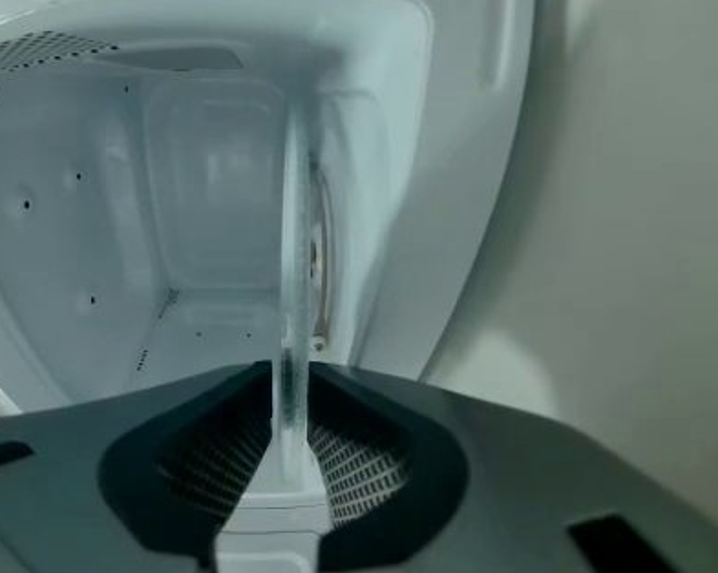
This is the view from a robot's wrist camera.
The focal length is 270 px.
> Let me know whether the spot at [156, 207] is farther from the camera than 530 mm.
No
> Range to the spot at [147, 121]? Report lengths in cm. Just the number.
19.4
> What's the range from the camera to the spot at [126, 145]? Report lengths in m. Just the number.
0.183
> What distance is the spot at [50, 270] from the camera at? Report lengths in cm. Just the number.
11.6
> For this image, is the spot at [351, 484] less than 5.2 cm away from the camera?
No
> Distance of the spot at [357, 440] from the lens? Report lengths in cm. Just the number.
8.7
